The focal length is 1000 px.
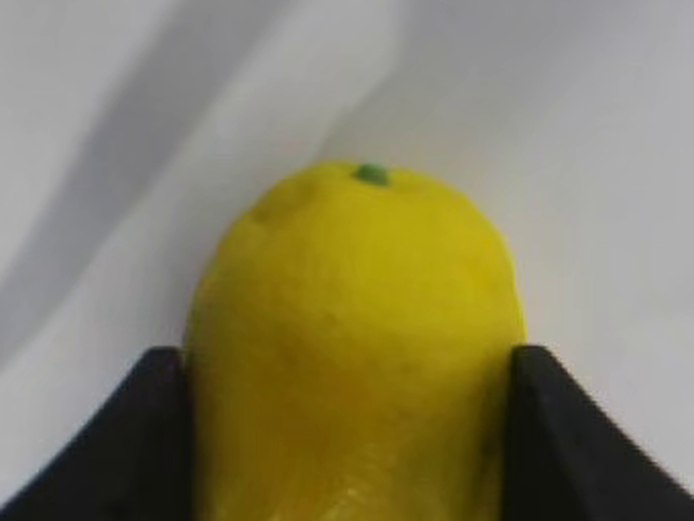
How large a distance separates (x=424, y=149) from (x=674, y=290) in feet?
0.146

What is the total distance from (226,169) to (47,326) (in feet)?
0.134

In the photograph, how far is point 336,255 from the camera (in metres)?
0.124

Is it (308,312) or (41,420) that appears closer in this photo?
(308,312)

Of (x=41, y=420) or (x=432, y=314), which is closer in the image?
(x=432, y=314)

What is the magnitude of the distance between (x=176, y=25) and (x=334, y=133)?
1.15 inches

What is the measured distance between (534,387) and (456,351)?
0.062 feet

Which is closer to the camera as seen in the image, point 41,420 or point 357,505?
point 357,505

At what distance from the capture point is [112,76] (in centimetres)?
15.4

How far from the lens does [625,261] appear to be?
155 millimetres

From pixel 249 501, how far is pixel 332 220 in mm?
36

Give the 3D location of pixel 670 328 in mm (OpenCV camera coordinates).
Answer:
(51, 11, 157)

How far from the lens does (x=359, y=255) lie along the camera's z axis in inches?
4.89

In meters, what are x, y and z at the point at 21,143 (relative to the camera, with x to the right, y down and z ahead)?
(-0.052, -0.019, 0.158)

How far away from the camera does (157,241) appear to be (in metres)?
0.164

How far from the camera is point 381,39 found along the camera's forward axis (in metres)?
0.151

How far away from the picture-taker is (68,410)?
172mm

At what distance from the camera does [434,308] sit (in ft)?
0.405

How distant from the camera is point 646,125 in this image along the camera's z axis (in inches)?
5.88

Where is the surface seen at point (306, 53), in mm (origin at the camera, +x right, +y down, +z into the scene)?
(-6, -32, 152)

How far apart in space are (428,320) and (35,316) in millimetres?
77
